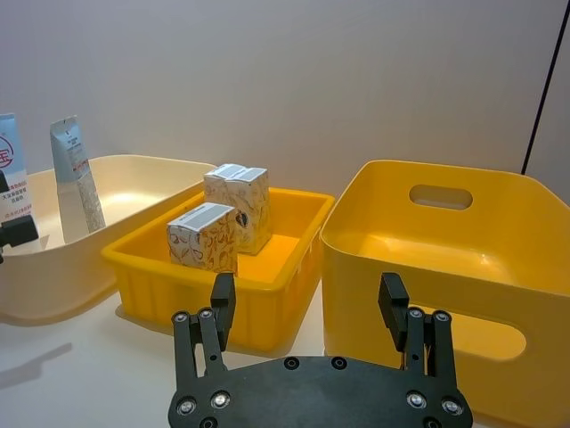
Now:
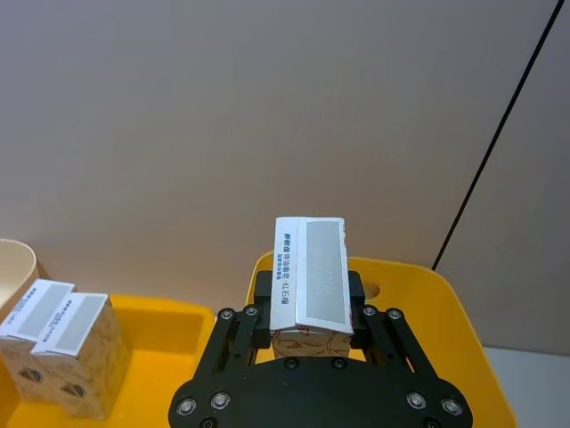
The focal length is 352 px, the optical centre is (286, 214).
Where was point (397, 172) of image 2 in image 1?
[477, 82]
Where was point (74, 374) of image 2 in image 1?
[244, 200]
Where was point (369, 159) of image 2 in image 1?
[453, 73]
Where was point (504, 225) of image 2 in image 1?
out of view
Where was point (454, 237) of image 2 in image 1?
[537, 138]
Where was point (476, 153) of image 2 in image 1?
[543, 56]
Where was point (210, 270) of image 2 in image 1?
[333, 184]
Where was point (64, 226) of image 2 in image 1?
[239, 149]
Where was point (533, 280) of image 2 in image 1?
out of view
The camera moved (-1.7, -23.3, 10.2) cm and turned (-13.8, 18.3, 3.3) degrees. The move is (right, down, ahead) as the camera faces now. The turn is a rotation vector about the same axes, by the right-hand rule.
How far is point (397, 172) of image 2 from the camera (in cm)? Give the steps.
Same point in image 1: (477, 82)
Lens distortion: small
With the camera's turn undone = (477, 82) rotated by (13.8, -18.3, -3.3) degrees = (353, -12)
Disparity in y = -12 - 172 = -184 px
Pixels from centre = -12 - 214 = -226 px
Depth = (focal length × move down - pixels from centre × move ahead) / disparity = (352 × (-23.3) - (-226) × 10.2) / (-184) = (-8201.6 - (-2305.2)) / (-184) = -5896.4 / (-184) = 32.0 cm
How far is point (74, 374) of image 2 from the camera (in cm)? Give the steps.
Same point in image 1: (244, 200)
Lens distortion: small
With the camera's turn undone = (244, 200) rotated by (13.8, -18.3, -3.3) degrees = (112, 112)
Disparity in y = 112 - 374 = -262 px
Pixels from centre = 112 - 214 = -102 px
Depth = (focal length × move down - pixels from centre × move ahead) / disparity = (352 × (-23.3) - (-102) × 10.2) / (-262) = (-8201.6 - (-1040.4)) / (-262) = -7161.2 / (-262) = 27.3 cm
